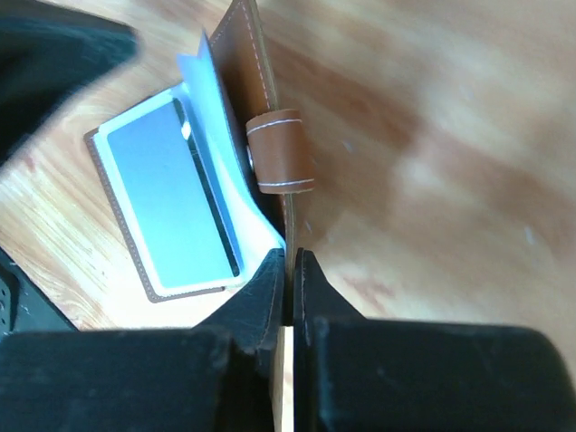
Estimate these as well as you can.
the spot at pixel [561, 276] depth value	12.5 cm.
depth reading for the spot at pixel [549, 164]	11.8 cm.
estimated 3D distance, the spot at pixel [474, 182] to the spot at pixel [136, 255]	17.1 cm.
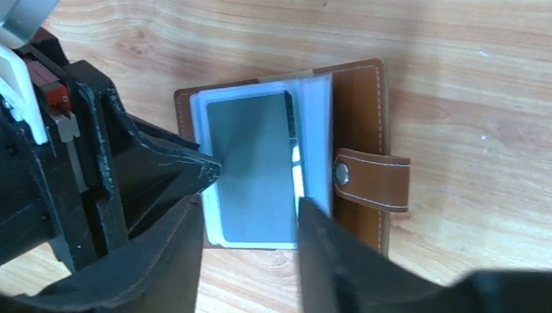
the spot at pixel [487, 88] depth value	21.9 cm.
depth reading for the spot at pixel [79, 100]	15.1 cm.
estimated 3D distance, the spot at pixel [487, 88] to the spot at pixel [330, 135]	7.9 cm.
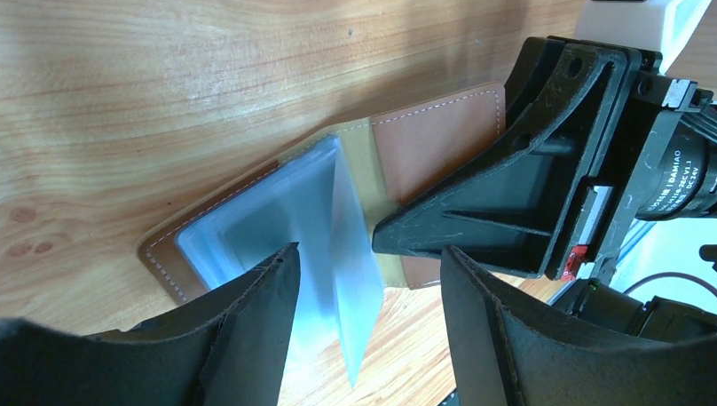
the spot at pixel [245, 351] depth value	8.4 cm.
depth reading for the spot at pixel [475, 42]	20.0 cm.
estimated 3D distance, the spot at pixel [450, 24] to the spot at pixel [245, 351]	17.1 cm.
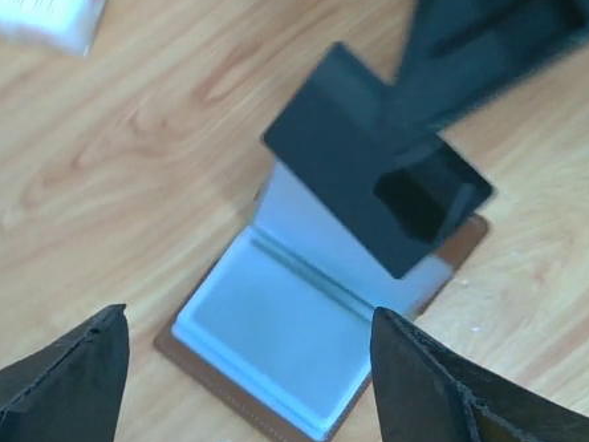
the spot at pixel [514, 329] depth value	30.4 cm.
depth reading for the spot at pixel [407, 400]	11.3 cm.
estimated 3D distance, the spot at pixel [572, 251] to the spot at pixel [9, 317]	30.7 cm.
